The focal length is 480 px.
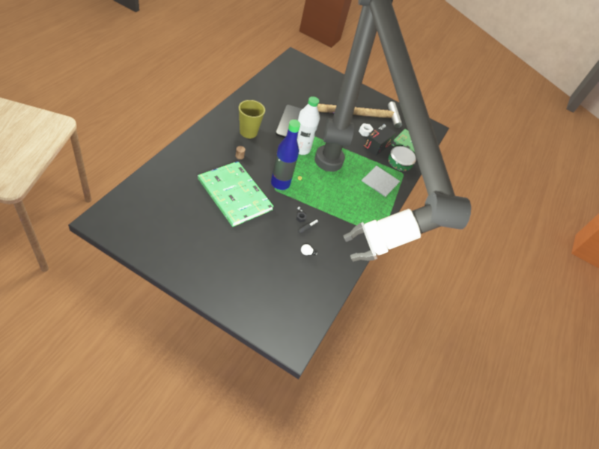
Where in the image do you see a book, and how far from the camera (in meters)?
[235,193], 1.369 meters

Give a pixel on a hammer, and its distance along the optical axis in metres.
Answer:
[370, 112], 1.705 metres

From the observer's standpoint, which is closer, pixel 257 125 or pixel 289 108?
pixel 257 125

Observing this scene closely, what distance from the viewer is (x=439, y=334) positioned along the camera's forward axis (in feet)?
6.91

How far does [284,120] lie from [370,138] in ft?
0.95

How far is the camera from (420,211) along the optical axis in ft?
3.39

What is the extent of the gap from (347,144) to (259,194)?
0.30 m

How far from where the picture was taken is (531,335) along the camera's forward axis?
2.19 metres

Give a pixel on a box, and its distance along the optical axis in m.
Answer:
(379, 140), 1.570 m

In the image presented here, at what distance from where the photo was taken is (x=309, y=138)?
1489 mm

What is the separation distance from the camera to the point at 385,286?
220.5 centimetres

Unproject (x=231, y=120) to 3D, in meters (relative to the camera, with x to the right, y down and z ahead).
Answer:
(-0.220, -0.339, 1.573)

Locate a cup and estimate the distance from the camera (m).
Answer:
(248, 122), 1.475 m

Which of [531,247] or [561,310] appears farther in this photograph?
[531,247]

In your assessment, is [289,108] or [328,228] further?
[289,108]

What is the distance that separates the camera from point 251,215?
133.1 cm

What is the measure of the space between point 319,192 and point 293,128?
0.26m

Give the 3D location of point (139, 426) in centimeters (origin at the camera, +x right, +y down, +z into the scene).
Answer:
(-54.6, 69.0, 165.6)

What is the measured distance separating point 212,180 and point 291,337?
20.12 inches

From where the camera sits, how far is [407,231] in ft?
3.36

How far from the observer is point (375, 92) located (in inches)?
71.66
